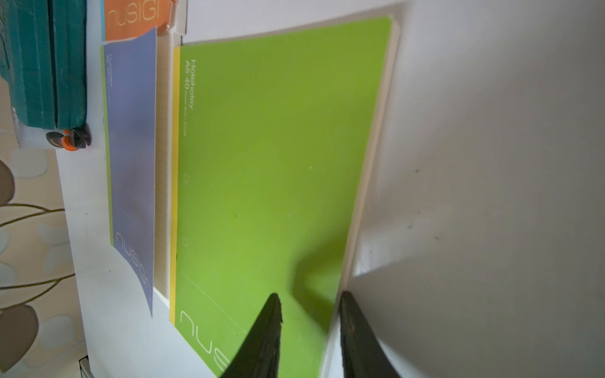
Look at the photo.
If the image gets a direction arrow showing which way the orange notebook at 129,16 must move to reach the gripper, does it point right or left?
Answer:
Right
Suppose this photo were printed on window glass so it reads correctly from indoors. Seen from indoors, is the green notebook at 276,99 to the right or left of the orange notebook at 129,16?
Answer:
Right
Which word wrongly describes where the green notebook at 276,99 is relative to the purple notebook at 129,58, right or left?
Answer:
Left
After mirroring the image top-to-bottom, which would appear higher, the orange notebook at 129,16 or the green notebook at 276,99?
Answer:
The green notebook
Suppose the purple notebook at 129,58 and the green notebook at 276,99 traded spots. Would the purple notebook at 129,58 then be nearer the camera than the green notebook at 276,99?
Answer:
Yes
